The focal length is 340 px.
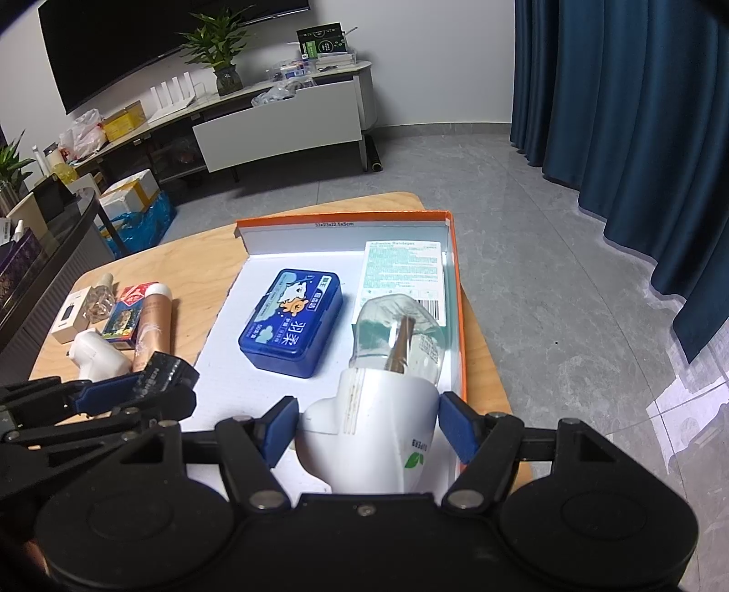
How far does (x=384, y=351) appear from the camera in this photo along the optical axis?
133 millimetres

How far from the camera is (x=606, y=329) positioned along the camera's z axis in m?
0.70

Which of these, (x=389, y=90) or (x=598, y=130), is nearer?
(x=598, y=130)

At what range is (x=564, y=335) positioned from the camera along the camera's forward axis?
2.321 ft

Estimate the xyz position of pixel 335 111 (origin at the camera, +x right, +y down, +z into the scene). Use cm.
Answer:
(-11.2, -72.8, 101.9)

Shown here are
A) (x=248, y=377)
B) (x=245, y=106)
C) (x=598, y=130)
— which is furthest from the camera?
(x=245, y=106)

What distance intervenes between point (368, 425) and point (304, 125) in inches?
47.50

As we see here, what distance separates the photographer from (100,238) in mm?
659

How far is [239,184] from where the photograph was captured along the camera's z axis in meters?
1.41

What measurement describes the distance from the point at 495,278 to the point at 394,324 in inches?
31.12

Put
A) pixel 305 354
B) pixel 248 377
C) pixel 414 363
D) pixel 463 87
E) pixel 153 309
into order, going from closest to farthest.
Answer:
pixel 414 363
pixel 305 354
pixel 248 377
pixel 153 309
pixel 463 87

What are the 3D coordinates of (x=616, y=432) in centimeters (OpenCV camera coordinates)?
(51.5, 23.3, 53.5)

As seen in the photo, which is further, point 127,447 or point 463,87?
point 463,87

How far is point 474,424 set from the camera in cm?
9.9

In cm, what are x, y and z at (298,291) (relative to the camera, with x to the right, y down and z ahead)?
(-5.8, -2.4, 27.8)

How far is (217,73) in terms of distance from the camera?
3.337 feet

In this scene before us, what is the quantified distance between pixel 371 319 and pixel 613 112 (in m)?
1.16

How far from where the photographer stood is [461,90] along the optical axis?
134.4 centimetres

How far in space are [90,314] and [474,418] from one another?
46.9 centimetres

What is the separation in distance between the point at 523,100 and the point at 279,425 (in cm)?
163.3

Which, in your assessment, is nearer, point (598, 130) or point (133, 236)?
point (598, 130)

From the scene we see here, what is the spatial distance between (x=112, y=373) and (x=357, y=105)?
1.12 metres

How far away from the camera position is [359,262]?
13.28 inches
